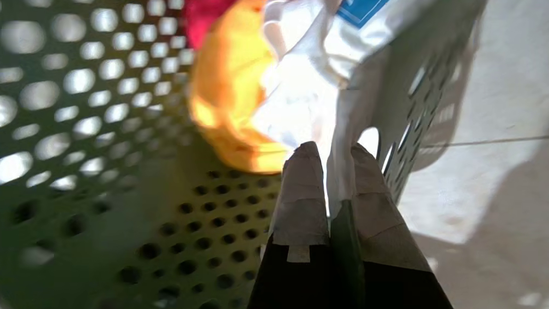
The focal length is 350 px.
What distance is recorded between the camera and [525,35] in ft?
1.026

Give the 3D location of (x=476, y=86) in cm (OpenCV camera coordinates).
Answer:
(20.9, -7.0, 35.0)

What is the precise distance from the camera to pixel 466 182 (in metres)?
0.402

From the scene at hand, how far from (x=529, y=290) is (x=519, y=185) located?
16.1 centimetres

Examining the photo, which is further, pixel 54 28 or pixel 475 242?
pixel 475 242

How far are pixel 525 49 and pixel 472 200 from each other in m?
0.181

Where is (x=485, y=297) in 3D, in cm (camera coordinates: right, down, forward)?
(29.2, 19.7, 45.8)

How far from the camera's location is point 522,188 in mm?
379

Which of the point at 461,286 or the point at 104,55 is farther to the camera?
the point at 461,286

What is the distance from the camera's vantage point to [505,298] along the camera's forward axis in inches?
17.60

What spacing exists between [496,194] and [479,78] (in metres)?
0.144

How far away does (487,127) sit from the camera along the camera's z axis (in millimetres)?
364

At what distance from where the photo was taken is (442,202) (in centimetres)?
42.5

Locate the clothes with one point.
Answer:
(277, 77)

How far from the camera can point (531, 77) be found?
1.068ft

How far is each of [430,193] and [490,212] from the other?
7.4 centimetres

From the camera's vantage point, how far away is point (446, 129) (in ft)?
1.255

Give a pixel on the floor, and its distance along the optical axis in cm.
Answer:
[537,77], 32.4 cm
